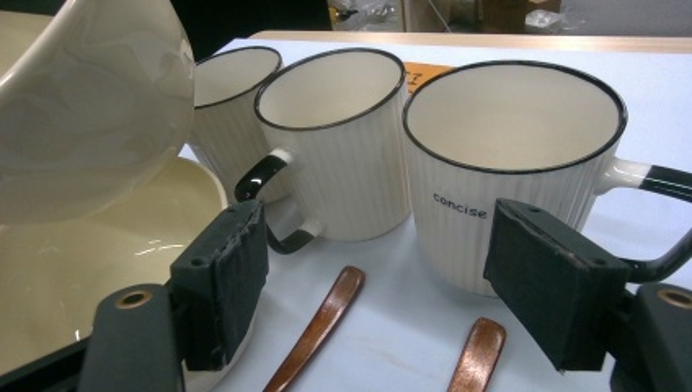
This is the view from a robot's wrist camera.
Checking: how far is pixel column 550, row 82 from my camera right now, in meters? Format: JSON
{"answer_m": 0.172}
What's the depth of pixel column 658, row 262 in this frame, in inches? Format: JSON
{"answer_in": 5.9}
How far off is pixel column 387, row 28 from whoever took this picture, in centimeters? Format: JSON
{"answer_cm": 201.4}
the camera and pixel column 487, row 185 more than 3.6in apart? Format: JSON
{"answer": true}
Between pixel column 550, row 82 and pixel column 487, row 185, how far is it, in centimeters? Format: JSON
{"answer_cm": 8.0}
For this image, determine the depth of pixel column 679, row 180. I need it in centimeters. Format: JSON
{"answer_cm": 12.6}
